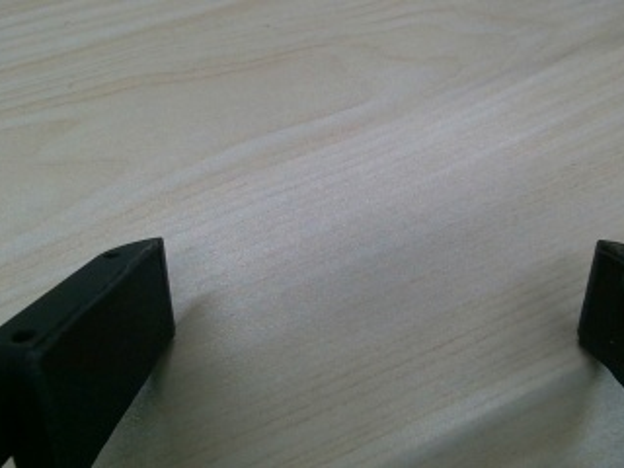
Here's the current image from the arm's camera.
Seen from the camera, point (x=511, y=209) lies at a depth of 0.11 m.
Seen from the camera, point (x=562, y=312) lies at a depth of 0.10 m.
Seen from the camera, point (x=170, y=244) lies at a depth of 0.11 m.
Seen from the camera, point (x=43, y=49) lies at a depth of 0.14 m.
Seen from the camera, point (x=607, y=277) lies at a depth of 0.07 m.
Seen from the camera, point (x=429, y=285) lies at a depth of 0.10 m.
